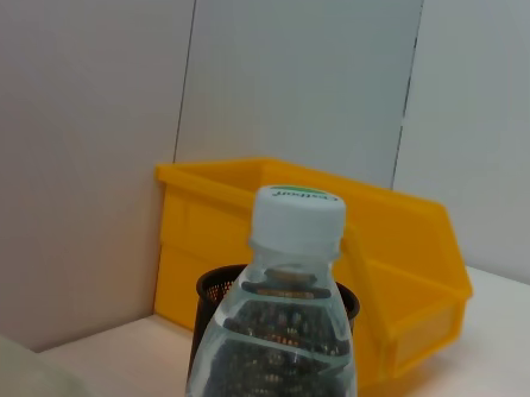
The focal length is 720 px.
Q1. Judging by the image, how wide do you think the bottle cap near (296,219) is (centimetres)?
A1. 3.0 centimetres.

